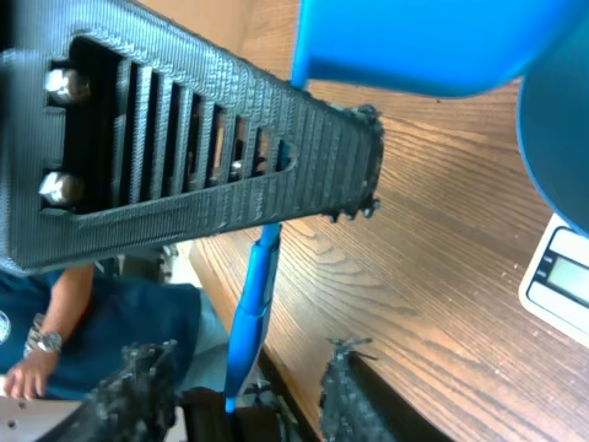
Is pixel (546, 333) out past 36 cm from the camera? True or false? False
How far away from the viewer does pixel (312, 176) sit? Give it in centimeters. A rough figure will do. Approximately 8 cm
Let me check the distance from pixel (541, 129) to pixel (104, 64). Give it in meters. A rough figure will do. Approximately 0.22 m
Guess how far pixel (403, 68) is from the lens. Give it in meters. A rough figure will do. Approximately 0.07 m
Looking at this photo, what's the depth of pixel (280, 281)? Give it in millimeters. Approximately 579 mm
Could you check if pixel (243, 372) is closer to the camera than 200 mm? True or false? True
